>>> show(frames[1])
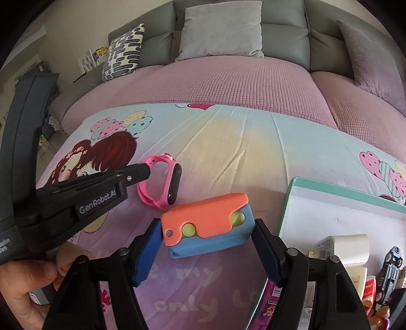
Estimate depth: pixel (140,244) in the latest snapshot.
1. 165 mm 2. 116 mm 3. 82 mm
3. 82 mm
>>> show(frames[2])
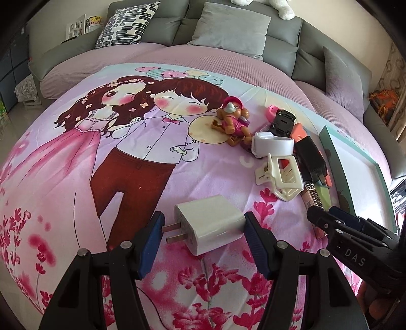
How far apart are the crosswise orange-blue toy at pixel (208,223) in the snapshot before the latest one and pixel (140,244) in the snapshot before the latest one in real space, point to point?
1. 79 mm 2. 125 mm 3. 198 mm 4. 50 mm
4. 50 mm
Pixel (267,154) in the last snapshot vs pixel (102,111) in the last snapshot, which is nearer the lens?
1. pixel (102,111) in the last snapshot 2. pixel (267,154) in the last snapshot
2. pixel (267,154) in the last snapshot
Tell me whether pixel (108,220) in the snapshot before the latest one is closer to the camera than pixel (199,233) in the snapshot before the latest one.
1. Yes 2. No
2. No
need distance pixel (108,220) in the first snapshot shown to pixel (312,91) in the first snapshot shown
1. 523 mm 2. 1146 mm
1. 523 mm
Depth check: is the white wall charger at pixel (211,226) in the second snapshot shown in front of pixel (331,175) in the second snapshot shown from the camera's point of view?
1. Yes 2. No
1. Yes
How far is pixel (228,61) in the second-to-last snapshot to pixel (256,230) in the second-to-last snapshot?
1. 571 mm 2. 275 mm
1. 571 mm
